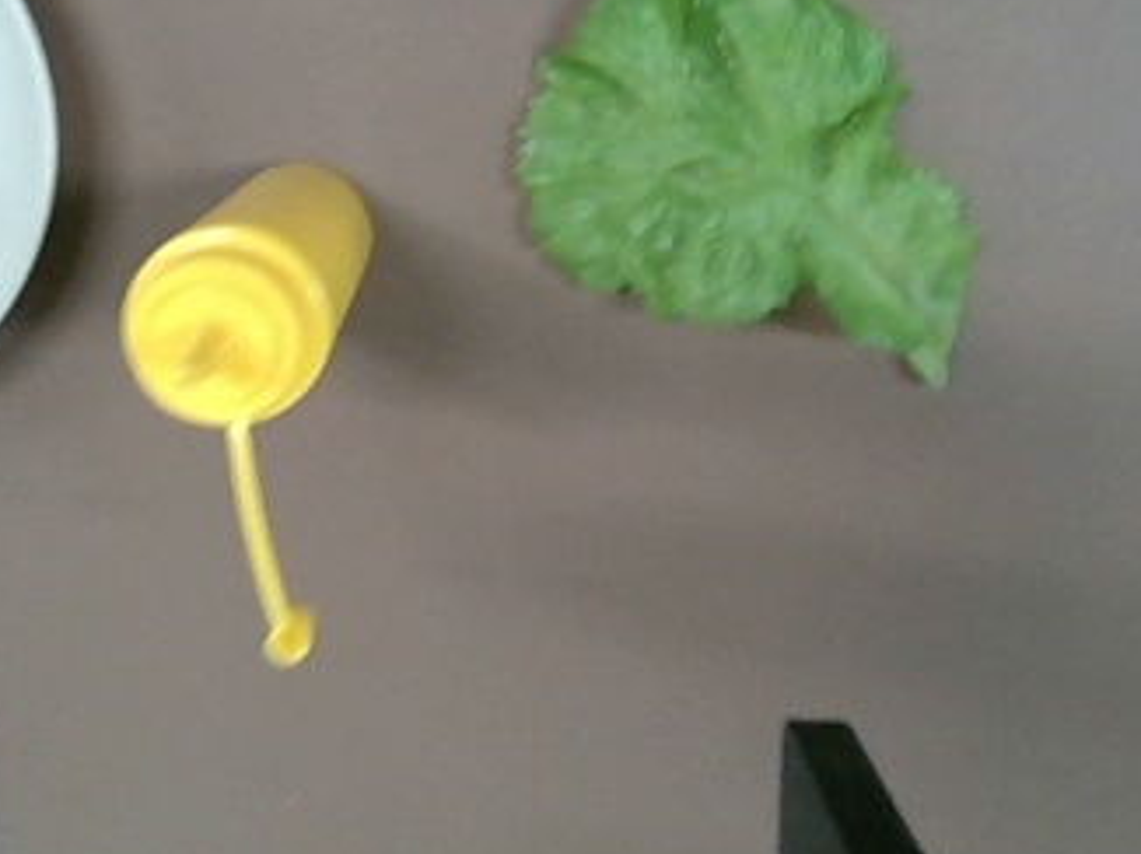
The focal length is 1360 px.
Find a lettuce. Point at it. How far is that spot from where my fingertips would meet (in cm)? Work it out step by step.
Where the fingertips would meet: pixel (395, 751), depth ≈ 16.4 cm
Lettuce: pixel (747, 159), depth ≈ 42.8 cm
Ahead = object depth − fingertip depth = 42.8 − 16.4 = 26.4 cm
Right of the fingertips ≈ 9.4 cm
Down from the fingertips ≈ -9.1 cm
Total distance = √(ahead² + right² + down²) = √(26.4² + 9.4² + (-9.1)²) = 29.5 cm
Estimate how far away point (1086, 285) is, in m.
0.450
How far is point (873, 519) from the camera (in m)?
0.467
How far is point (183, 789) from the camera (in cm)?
48.9
